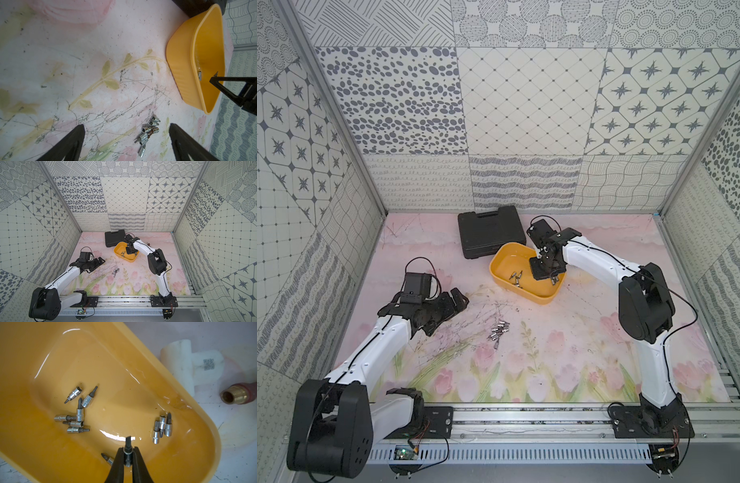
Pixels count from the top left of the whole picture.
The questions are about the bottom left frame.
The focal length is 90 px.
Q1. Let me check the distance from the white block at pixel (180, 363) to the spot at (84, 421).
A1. 0.155 metres

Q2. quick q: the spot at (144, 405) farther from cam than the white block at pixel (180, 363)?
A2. Yep

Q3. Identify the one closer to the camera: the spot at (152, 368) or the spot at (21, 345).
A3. The spot at (152, 368)

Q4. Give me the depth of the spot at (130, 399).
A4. 0.140 metres

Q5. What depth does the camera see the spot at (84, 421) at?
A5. 0.148 metres

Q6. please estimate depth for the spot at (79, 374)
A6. 0.135 metres

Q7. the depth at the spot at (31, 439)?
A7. 0.111 metres

